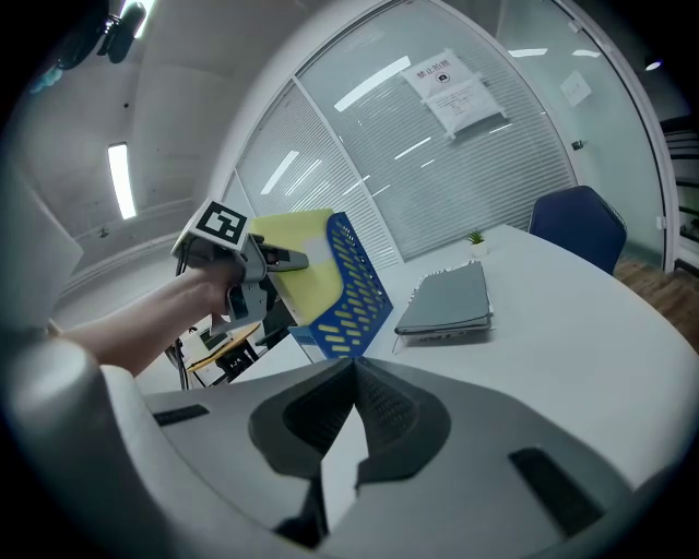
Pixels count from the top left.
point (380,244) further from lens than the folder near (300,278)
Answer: Yes.
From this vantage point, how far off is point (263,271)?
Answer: About 187 mm.
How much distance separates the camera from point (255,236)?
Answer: About 188 mm.
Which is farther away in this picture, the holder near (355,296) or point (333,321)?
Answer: The holder near (355,296).
